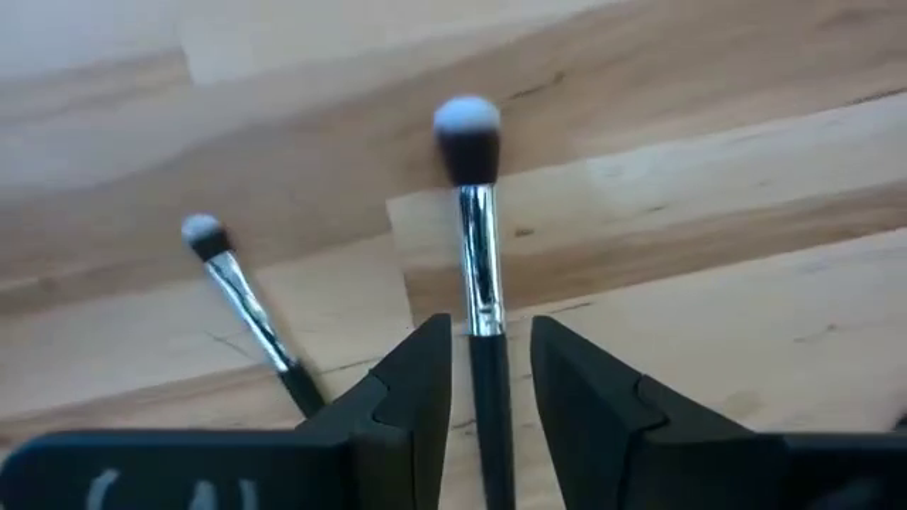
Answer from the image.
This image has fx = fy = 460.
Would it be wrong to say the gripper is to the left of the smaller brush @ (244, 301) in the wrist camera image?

Yes.

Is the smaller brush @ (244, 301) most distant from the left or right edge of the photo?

Right.

